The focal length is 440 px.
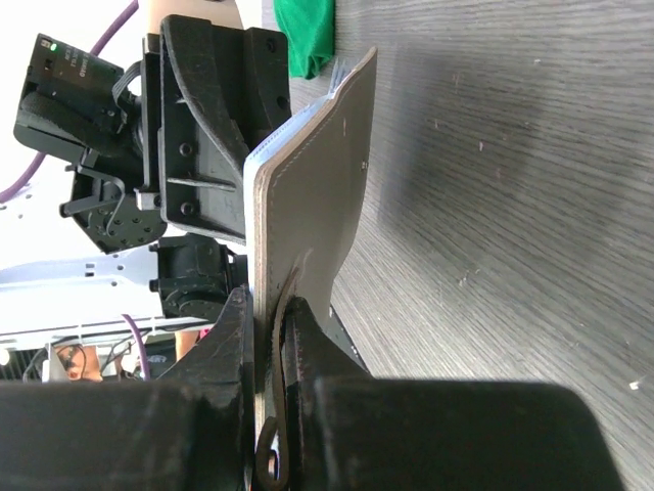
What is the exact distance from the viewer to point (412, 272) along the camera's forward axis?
23.9 centimetres

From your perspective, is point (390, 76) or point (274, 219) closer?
point (274, 219)

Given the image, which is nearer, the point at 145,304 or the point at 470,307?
the point at 470,307

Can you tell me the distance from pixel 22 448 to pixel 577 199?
0.478 feet

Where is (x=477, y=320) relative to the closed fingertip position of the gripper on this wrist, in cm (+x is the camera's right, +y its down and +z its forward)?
(7.9, 1.1, 3.9)

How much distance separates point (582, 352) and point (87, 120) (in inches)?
11.03

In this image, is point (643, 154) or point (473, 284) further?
point (473, 284)

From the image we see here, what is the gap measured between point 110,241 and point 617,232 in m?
0.33

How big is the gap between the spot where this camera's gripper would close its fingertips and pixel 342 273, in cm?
20.4

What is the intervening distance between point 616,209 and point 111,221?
313 mm

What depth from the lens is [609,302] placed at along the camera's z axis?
128 mm

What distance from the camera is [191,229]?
0.21m

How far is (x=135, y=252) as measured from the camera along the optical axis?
438 mm

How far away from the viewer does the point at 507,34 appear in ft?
0.52

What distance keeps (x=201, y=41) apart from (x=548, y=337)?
18.9 cm

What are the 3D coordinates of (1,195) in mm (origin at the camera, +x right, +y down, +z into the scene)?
(-260, -40, 327)

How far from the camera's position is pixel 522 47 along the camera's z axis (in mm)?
152

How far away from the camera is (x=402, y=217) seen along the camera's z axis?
0.808 feet

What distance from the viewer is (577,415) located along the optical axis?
0.04 m

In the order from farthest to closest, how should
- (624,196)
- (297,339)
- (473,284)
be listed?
(473,284), (624,196), (297,339)

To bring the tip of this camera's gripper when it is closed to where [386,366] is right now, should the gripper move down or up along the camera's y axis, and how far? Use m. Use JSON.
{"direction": "down", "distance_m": 0.056}

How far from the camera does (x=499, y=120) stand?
6.51 inches

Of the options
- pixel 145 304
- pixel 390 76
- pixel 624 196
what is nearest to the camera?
pixel 624 196

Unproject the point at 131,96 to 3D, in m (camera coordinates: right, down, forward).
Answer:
(-0.127, -0.096, 0.275)

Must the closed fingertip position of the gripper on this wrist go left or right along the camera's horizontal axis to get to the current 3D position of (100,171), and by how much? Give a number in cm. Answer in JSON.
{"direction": "left", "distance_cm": 14.1}

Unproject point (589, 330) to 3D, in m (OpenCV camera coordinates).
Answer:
(0.076, 0.025, 0.135)

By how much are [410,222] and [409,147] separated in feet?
0.13
